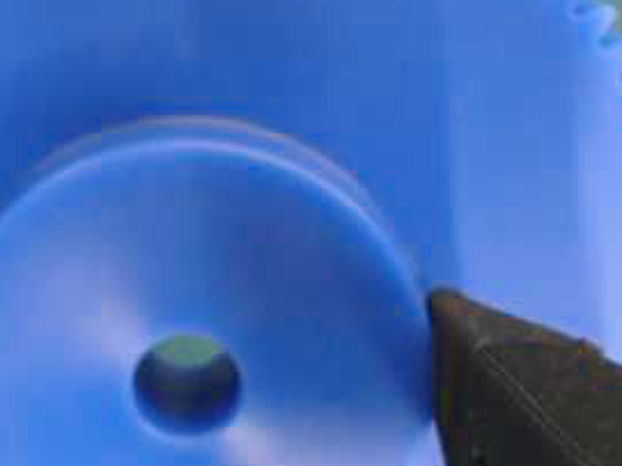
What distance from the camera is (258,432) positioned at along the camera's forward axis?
0.17 m

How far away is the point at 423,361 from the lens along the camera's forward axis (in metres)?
0.16

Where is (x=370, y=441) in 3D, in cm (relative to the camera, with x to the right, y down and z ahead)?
(0.7, 2.4, 16.6)

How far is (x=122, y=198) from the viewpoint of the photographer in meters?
0.16

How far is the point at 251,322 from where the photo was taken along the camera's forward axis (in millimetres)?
162

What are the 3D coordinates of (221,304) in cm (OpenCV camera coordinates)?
(-1.0, 0.8, 16.1)

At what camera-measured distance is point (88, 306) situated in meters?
0.16

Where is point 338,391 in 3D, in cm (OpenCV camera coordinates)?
(0.3, 1.8, 16.4)

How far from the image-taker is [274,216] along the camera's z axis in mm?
158

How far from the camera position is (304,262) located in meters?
0.16

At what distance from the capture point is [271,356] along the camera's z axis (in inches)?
6.42

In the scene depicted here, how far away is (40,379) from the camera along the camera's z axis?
16.2 cm
